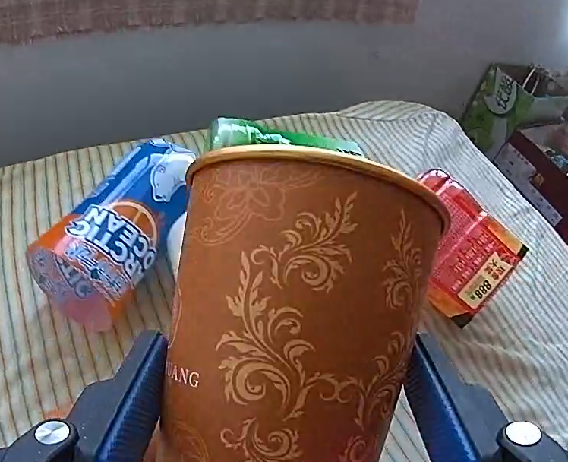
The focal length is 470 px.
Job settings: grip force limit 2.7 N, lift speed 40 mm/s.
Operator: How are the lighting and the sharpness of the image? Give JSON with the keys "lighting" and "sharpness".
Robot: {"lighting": "soft indoor light, with the wall in the background fairly dim", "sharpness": "mostly clear, slightly soft in the details"}
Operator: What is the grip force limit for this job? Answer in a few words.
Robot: 2.7 N
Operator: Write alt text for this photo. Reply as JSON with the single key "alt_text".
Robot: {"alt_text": "A wrist camera view of a patterned cup in front of several drink containers lying on a striped cloth"}
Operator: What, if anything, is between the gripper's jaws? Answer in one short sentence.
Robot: A brown-orange paper cup with a gold leafy pattern is between the jaws.
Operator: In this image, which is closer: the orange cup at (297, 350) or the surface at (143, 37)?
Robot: the orange cup at (297, 350)
